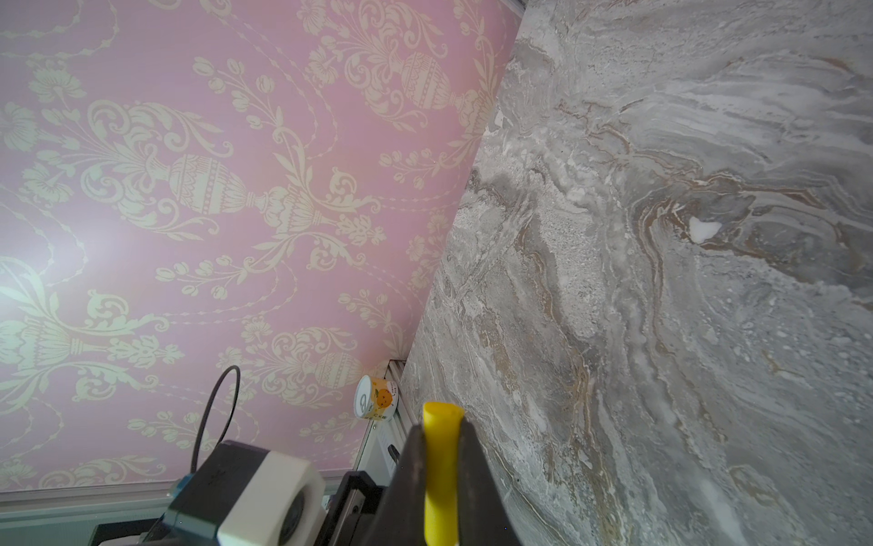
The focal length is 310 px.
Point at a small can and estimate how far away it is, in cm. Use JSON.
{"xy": [377, 391], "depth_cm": 59.6}
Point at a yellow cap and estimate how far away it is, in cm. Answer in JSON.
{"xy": [444, 416], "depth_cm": 9.4}
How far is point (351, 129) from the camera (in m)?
0.525
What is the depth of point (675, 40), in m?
0.286
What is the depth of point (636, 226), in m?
0.281
